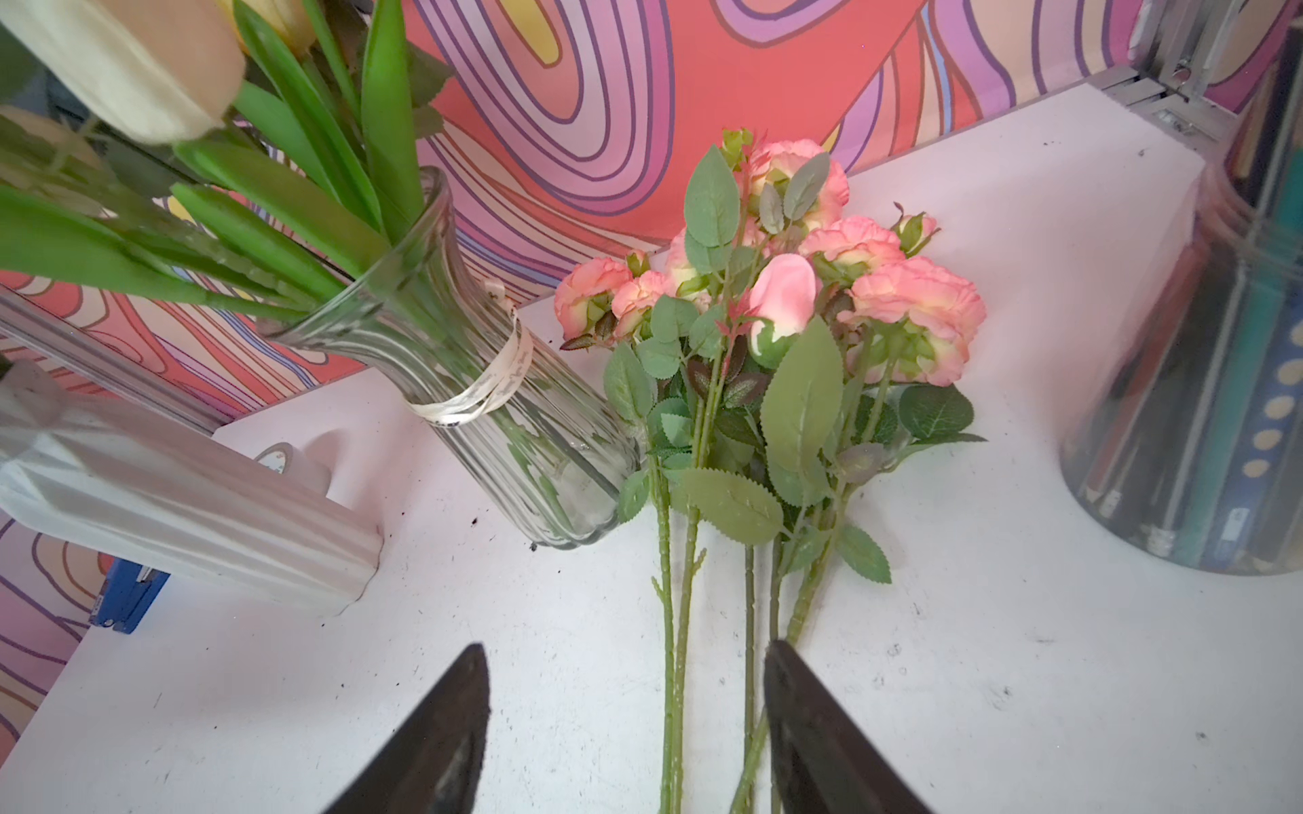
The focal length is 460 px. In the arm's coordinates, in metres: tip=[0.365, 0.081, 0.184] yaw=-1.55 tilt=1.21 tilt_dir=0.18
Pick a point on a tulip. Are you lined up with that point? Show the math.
Tulip: at (146, 60)
Where the gripper would land, going straight down: (774, 757)
Error right in the image ≈ -0.076 m
Error up in the image ≈ 0.104 m
Image right, in the arm's axes = (cos(yaw), sin(yaw)) = (cos(-1.55), sin(-1.55)) = (0.021, -1.000)
Image up, in the arm's axes = (-sin(yaw), cos(yaw)) = (1.000, 0.021)
Move = error right · image right + error up · image up = -0.076 · (0.021, -1.000) + 0.104 · (1.000, 0.021) = (0.102, 0.078) m
New position = tip + move = (0.365, 0.081) + (0.102, 0.078) = (0.467, 0.159) m
Distance to move = √(0.102² + 0.078²) = 0.128 m
Lined up (within 0.02 m)? 0.128 ≥ 0.02, so no
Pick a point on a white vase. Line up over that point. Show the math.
White vase: at (119, 481)
Where the gripper would land, going straight down: (774, 757)
Error right in the image ≈ -0.319 m
Error up in the image ≈ 0.116 m
Image right, in the arm's axes = (cos(yaw), sin(yaw)) = (cos(-1.55), sin(-1.55)) = (0.021, -1.000)
Image up, in the arm's axes = (-sin(yaw), cos(yaw)) = (1.000, 0.021)
Move = error right · image right + error up · image up = -0.319 · (0.021, -1.000) + 0.116 · (1.000, 0.021) = (0.109, 0.321) m
New position = tip + move = (0.365, 0.081) + (0.109, 0.321) = (0.474, 0.402) m
Distance to move = √(0.109² + 0.321²) = 0.339 m
Lined up already (within 0.02 m)? 0.339 ≥ 0.02, so no
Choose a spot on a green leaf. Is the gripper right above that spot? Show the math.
Green leaf: at (740, 507)
Where the gripper would land, going straight down: (774, 757)
Error right in the image ≈ 0.010 m, ignoring height (the point only appears left of the landing spot because of the viewpoint)
Error up in the image ≈ 0.097 m
Image right, in the arm's axes = (cos(yaw), sin(yaw)) = (cos(-1.55), sin(-1.55)) = (0.021, -1.000)
Image up, in the arm's axes = (-sin(yaw), cos(yaw)) = (1.000, 0.021)
Move = error right · image right + error up · image up = 0.010 · (0.021, -1.000) + 0.097 · (1.000, 0.021) = (0.097, -0.008) m
New position = tip + move = (0.365, 0.081) + (0.097, -0.008) = (0.462, 0.073) m
Distance to move = √(0.097² + (-0.008)²) = 0.097 m
Lined up (within 0.02 m)? 0.097 ≥ 0.02, so no
